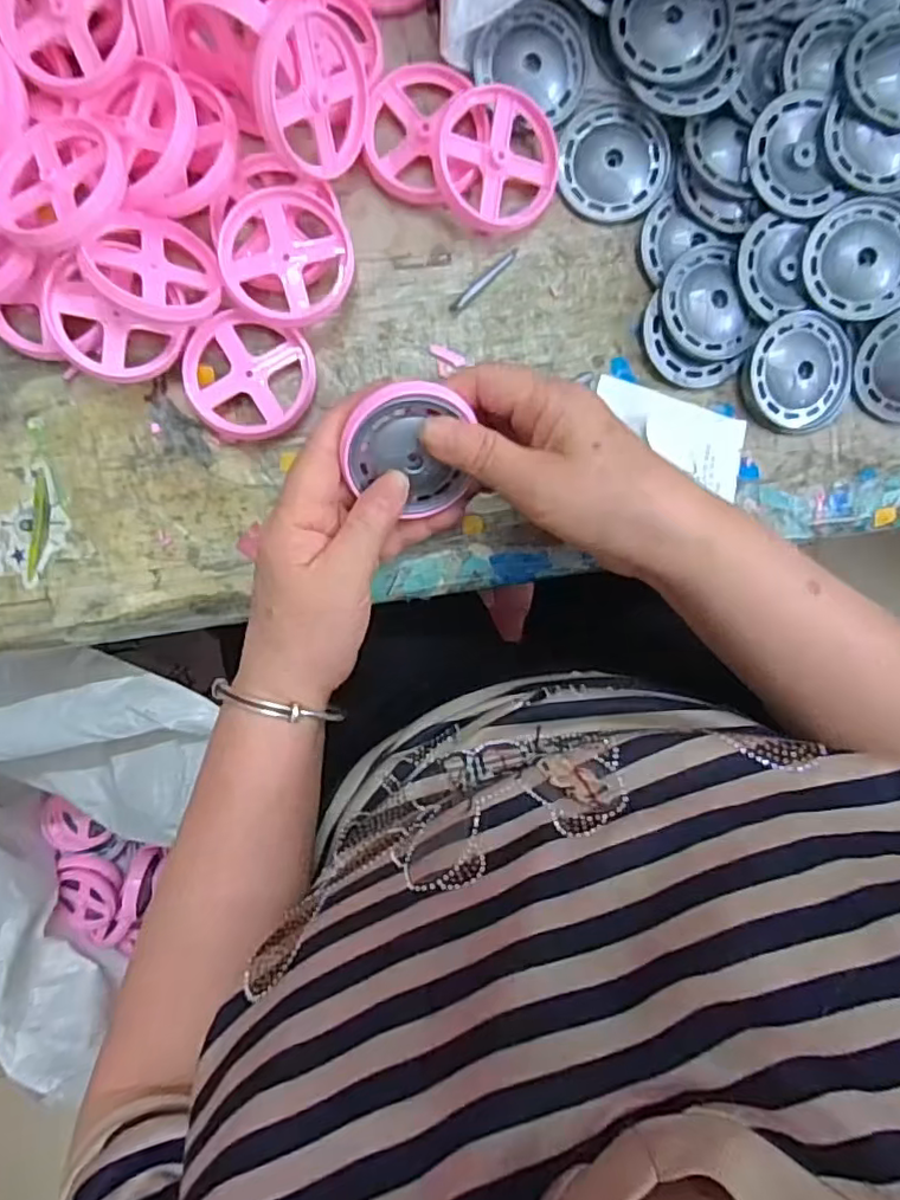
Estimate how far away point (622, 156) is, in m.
0.351
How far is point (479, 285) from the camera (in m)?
0.358
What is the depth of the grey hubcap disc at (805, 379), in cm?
35.5
